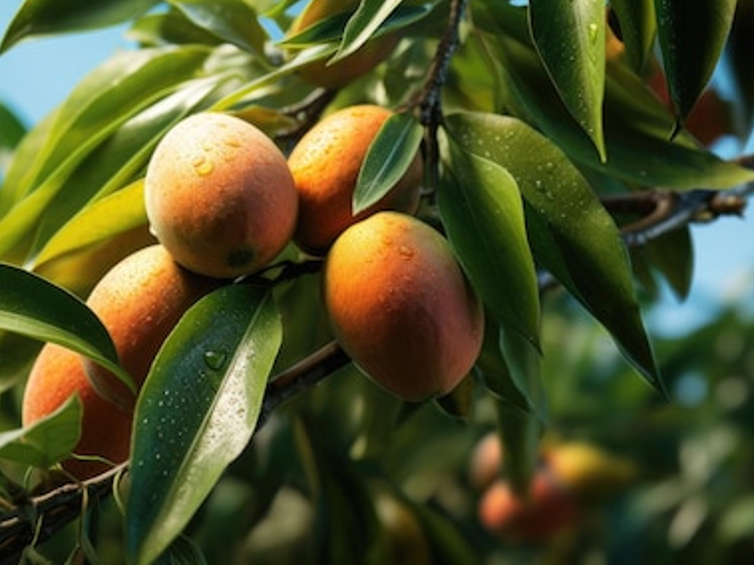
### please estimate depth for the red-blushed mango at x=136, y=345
Roughly 80.5 cm

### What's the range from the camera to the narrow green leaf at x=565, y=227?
Roughly 84.5 cm

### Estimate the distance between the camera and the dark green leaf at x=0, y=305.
Roughly 78.4 cm

